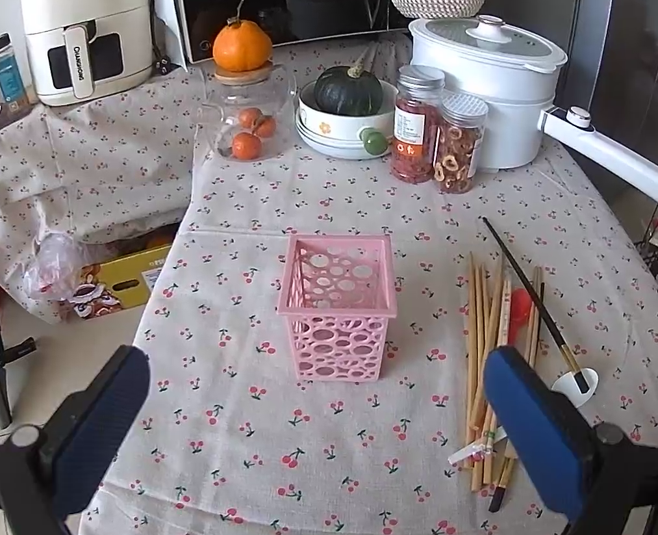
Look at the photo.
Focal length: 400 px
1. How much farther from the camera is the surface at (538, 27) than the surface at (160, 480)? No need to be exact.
about 338mm
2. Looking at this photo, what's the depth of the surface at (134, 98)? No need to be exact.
about 572mm
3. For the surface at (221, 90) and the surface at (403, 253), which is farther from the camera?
the surface at (221, 90)
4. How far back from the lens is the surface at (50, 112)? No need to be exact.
about 518mm
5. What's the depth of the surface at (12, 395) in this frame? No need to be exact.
about 587mm
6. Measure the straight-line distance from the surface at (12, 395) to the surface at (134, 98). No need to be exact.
about 632mm
